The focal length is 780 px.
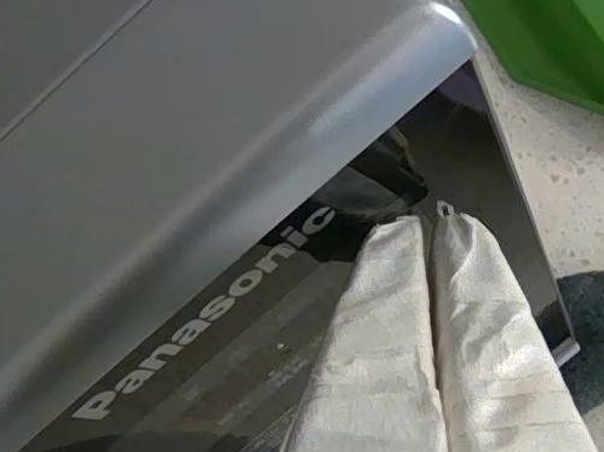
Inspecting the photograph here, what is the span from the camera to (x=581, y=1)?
0.361 metres

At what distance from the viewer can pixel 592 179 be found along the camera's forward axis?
1.177ft

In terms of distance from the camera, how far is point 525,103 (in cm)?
38.3

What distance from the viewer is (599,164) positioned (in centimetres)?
36.0

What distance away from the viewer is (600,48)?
1.164ft

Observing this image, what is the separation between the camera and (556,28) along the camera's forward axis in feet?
1.230
